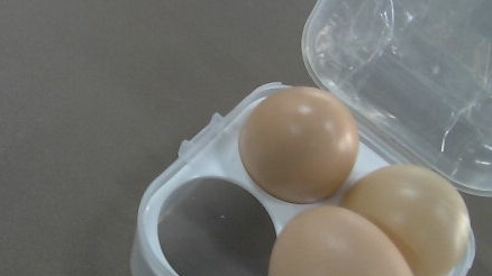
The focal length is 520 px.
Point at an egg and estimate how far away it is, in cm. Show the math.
Pixel: (299, 137)
Edge pixels: (267, 192), (332, 96)
Apparent span = √((332 − 267)² + (192 − 96)²) = 116 px
True span ≈ 4.1 cm
Depth = focal length × true span ÷ apparent span = 520 × 4.1 ÷ 116 = 18.4 cm
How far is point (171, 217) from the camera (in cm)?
20.9
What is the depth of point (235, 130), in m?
0.200
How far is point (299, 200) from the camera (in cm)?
18.3
